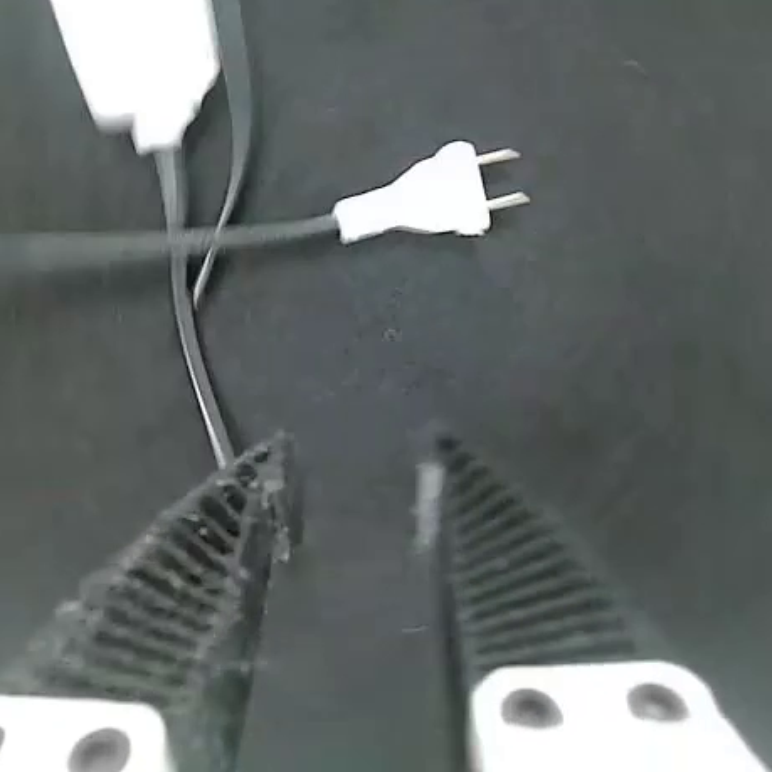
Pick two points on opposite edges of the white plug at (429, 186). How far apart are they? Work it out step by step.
Physical span ~ 2.1 cm
Edge pixels: (428, 158), (433, 232)
Span in pixels = sqrt((433 - 428)**2 + (232 - 158)**2) = 74 px
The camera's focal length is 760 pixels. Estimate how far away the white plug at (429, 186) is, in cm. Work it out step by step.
Distance = focal length * physical span / span in pixels = 760 * 2.1 / 74 = 21.6 cm
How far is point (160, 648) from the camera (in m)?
0.09
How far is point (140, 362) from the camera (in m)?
0.20
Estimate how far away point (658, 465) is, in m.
0.24
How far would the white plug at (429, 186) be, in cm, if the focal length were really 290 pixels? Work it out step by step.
Distance = focal length * physical span / span in pixels = 290 * 2.1 / 74 = 8.2 cm
